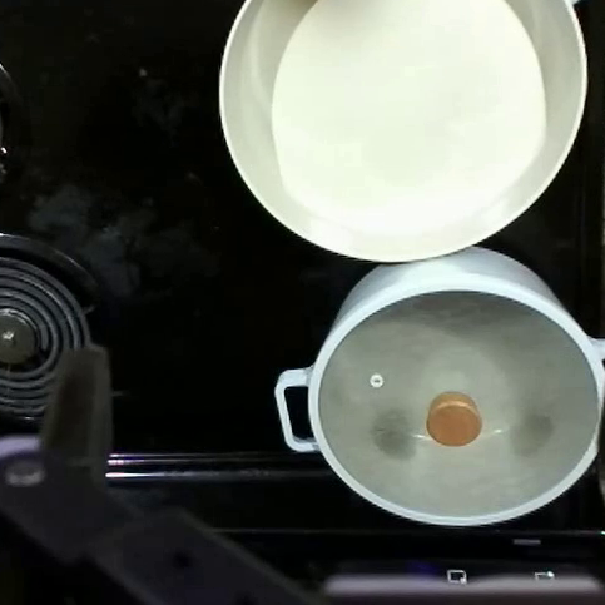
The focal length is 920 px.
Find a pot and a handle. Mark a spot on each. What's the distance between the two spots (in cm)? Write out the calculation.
Pot: at (454, 382), depth ~ 81.3 cm
Handle: at (298, 376), depth ~ 82.0 cm
Offset across the image ~ 13.7 cm
Depth offset = 82.0 - 81.3 = 0.7 cm
Straight-line distance = sqrt(offset across the image**2 + depth offset**2) = sqrt(13.7**2 + 0.7**2) = 13.7 cm
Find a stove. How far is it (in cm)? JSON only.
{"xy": [53, 223], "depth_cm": 92.0}
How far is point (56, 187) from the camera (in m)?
0.902
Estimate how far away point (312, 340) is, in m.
0.921
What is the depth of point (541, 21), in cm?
72.3
